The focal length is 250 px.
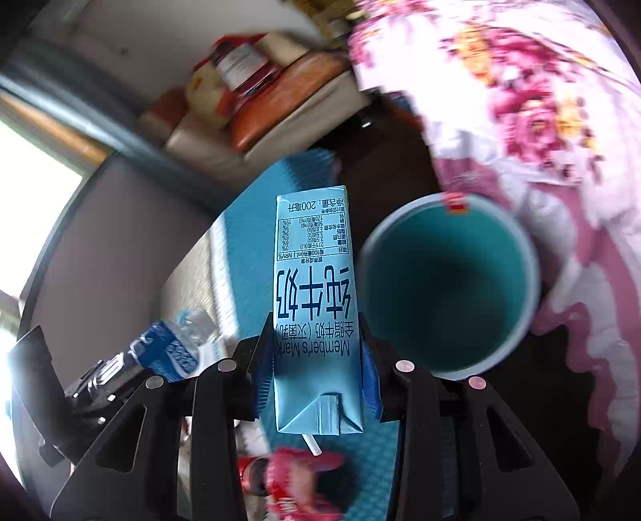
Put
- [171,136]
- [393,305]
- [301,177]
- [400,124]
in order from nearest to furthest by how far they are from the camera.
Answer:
[393,305], [301,177], [171,136], [400,124]

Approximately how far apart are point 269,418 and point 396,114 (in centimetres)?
100.6

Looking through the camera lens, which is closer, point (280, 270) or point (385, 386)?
point (385, 386)

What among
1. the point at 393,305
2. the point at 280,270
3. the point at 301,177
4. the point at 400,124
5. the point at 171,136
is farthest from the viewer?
the point at 400,124

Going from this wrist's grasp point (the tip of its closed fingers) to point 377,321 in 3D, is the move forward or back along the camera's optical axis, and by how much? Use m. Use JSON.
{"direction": "forward", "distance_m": 0.182}

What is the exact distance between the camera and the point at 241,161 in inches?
42.49

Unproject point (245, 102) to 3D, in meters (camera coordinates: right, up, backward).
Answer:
(-0.392, 0.869, -1.138)

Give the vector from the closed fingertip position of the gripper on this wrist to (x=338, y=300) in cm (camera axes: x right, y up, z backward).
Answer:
(0.9, 1.7, 1.8)

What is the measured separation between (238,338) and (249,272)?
0.364ft

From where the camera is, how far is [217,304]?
0.42m

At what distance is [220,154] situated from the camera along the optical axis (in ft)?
3.33

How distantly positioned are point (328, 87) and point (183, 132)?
26.43 inches

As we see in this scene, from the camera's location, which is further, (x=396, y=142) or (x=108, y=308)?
(x=396, y=142)

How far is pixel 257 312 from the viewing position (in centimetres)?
35.2

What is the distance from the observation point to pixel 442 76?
0.28m

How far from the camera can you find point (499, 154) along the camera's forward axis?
250mm

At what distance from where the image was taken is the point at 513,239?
0.766 ft

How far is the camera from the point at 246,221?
1.539 ft

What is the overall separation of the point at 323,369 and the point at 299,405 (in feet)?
0.07

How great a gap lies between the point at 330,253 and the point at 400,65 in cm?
50.2

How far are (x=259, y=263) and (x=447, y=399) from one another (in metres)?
0.36

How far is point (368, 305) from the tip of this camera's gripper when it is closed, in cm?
19.4

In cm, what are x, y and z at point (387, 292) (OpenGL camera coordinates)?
(11.2, -5.3, -37.3)

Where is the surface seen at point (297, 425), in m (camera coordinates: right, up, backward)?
(-0.008, -0.074, -0.092)

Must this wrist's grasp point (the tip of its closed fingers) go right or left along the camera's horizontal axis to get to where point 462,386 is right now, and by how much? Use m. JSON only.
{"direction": "right", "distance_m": 0.049}

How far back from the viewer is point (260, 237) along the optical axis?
41.7 cm

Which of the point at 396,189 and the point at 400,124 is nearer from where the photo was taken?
the point at 396,189
